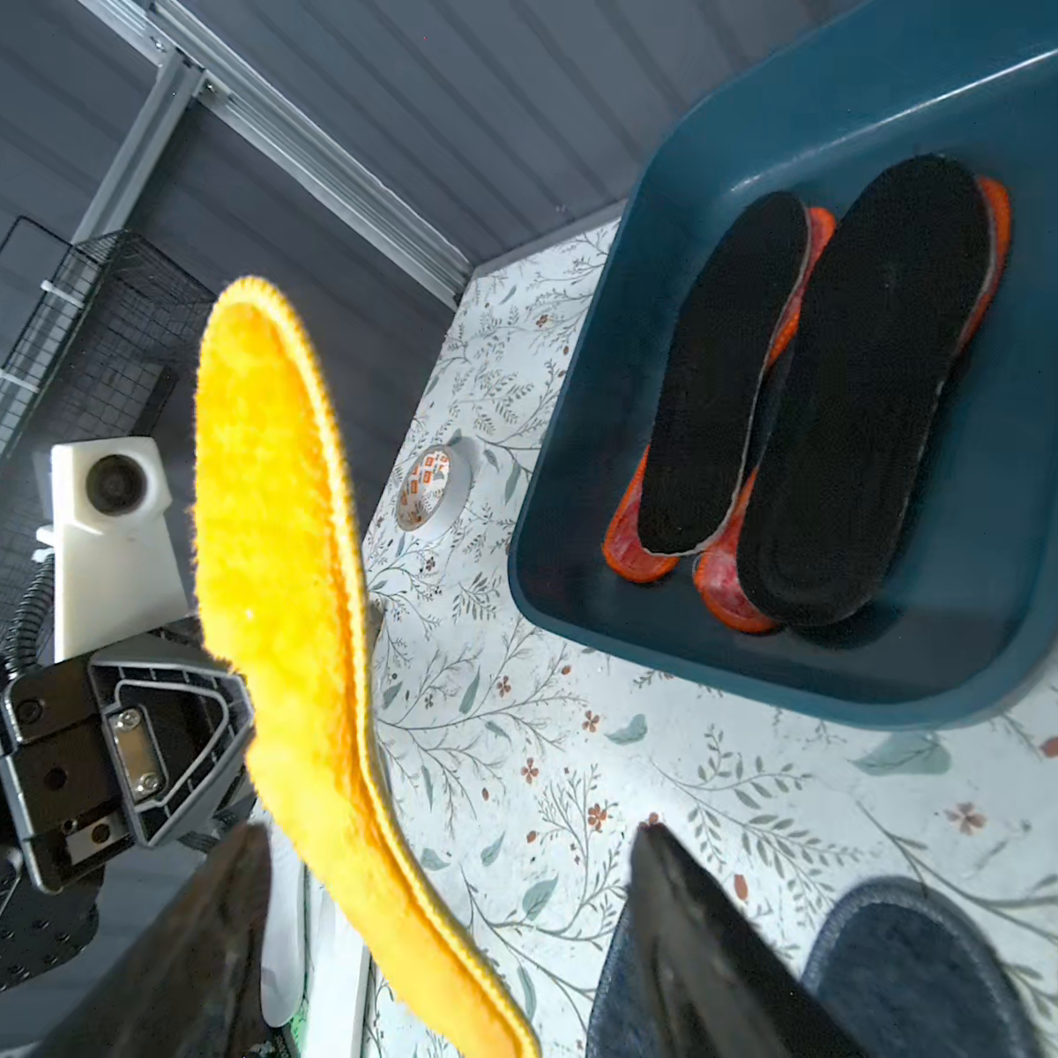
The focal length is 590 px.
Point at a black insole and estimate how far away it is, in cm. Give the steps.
Pixel: (748, 280)
Opposite edges: (664, 553), (769, 194)
Size in the image = sqrt((769 - 664)**2 + (553 - 194)**2) = 374 px
Real size ~ 23.0 cm
Depth = focal length * real size / size in the image = 590 * 23.0 / 374 = 36.3 cm
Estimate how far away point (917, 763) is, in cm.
23.6
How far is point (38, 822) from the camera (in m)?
0.185
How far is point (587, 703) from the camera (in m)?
0.371
